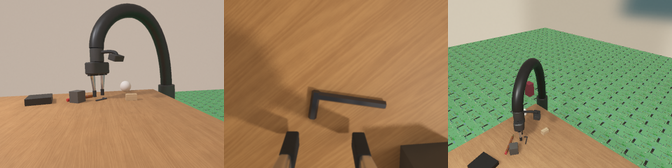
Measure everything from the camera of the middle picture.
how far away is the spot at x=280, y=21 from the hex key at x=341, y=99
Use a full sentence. The hex key at x=341, y=99 and the spot at x=280, y=21 sit about 72 millimetres from each other.
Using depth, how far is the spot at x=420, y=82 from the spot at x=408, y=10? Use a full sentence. The distance separating the spot at x=420, y=82 and the spot at x=408, y=10 is roughly 55 millimetres.
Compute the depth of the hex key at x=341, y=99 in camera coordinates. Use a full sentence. The depth of the hex key at x=341, y=99 is 163 millimetres.
